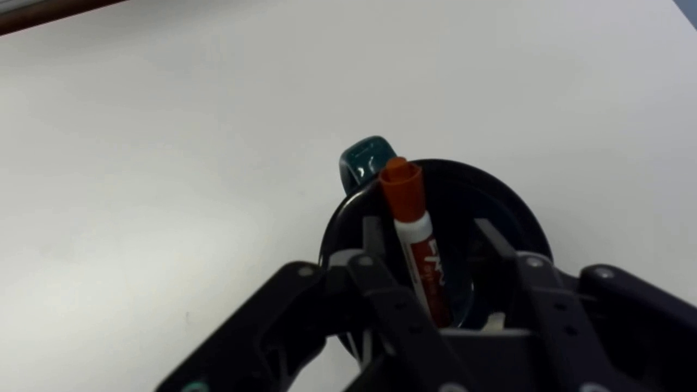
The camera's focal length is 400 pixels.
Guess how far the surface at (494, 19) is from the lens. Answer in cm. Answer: Looks like 32.7 cm.
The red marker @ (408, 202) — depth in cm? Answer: Looks like 14.7 cm.
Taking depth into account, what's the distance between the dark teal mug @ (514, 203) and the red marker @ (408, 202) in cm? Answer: Just about 6.7 cm.
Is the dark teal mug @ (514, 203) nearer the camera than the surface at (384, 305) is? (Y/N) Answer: N
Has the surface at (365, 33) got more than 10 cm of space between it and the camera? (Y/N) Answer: Y
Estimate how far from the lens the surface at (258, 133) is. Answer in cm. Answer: I'd say 29.5 cm.
